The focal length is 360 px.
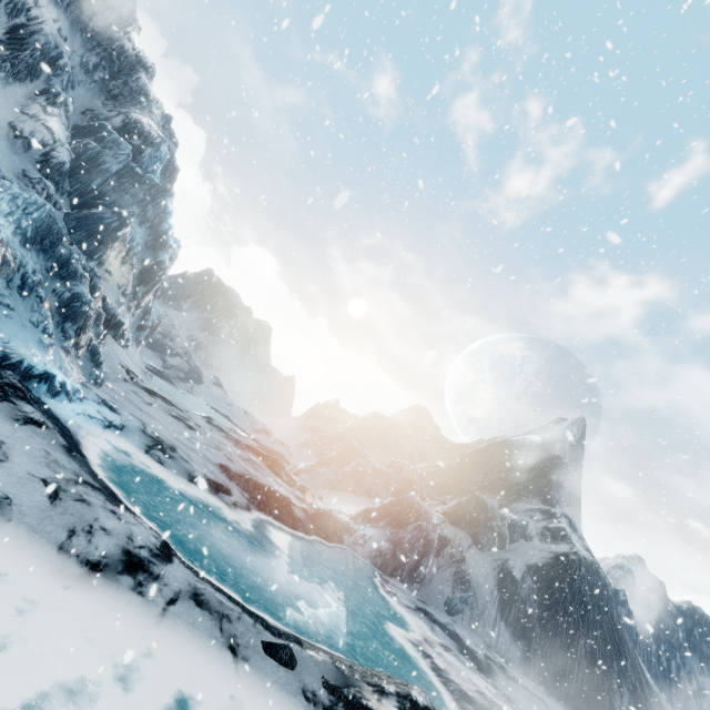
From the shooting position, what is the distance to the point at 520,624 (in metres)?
26.2

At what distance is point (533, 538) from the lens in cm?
3578

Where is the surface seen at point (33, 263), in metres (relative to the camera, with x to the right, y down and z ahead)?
(-12.90, -3.68, 14.26)

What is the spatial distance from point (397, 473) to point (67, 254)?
42.2m

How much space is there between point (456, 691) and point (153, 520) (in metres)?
12.0

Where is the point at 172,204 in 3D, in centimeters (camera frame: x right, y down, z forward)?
(-1703, -1403, 3312)

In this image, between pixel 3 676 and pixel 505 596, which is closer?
pixel 3 676

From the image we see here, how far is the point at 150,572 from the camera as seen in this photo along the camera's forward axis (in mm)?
6668

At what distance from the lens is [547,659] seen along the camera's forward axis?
24.8 m

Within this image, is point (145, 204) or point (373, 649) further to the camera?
point (145, 204)

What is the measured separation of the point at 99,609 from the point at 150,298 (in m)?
33.7

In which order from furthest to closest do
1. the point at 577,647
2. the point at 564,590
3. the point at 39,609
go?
the point at 564,590, the point at 577,647, the point at 39,609

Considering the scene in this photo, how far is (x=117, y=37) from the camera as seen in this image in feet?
108

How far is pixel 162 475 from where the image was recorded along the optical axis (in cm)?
1277

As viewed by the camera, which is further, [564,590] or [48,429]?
[564,590]

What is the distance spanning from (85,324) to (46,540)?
42.4 feet

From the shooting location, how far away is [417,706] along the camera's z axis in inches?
303

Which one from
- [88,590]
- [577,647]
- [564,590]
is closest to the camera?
[88,590]

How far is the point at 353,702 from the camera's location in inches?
277

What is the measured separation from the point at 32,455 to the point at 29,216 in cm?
1197

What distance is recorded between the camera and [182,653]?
584cm

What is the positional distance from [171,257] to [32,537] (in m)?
36.0

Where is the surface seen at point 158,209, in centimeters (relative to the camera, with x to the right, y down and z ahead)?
(-1758, -1302, 3169)
